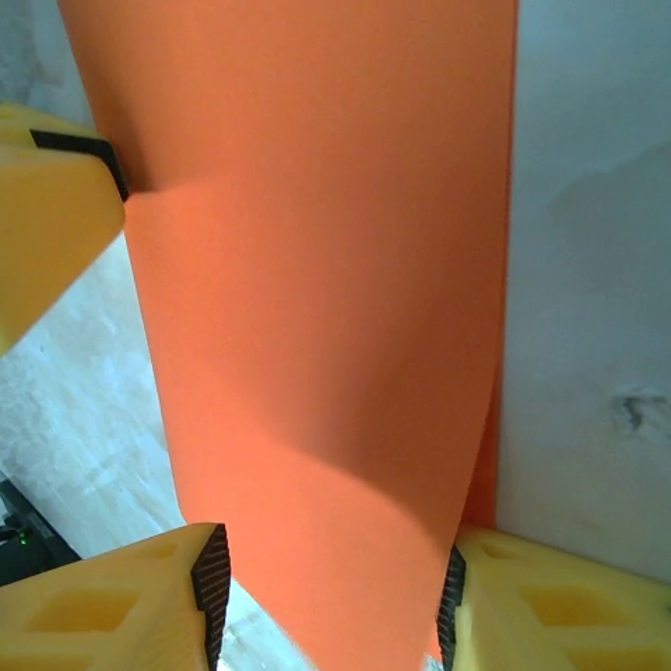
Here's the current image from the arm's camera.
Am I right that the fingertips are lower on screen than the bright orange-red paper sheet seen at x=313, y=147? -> Yes.
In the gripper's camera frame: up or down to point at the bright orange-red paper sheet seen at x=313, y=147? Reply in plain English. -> Move up in the image.
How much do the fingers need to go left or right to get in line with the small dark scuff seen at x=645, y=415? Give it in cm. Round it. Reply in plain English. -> About 4 centimetres to the right.
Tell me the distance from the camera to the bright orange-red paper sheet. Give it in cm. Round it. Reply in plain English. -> I'd say 8 centimetres.
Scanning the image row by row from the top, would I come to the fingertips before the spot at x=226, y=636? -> Yes.
